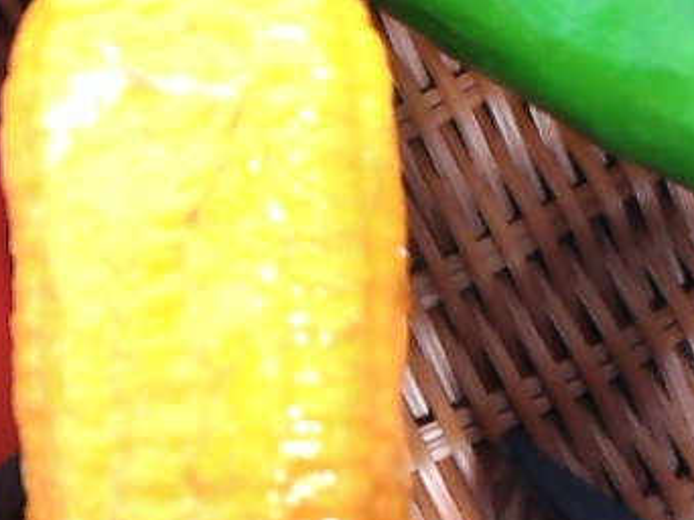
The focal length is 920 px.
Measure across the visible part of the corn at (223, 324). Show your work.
Physical size ≈ 4.4 cm
Endpoints: (14, 335), (409, 316)
Size in the image = sqrt((409 - 14)^2 + (335 - 316)^2) = 395 px
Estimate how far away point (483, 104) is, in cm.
14.5
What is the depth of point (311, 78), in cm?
9.4
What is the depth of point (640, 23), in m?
0.110
